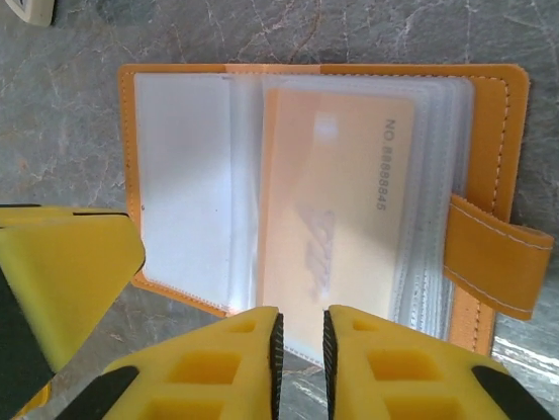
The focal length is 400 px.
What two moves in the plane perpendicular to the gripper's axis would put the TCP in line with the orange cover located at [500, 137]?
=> 4.9 cm to the right, 3.8 cm up.
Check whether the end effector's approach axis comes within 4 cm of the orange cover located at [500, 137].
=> no
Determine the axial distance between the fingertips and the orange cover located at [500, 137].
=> 2.4 cm.
